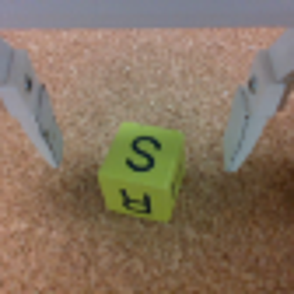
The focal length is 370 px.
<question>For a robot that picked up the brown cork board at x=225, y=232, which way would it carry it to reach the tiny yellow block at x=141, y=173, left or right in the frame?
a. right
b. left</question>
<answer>b. left</answer>
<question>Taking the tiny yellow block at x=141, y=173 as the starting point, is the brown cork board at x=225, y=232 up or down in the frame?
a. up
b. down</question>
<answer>b. down</answer>
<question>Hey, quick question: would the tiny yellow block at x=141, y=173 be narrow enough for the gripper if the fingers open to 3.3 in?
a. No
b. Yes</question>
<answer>b. Yes</answer>
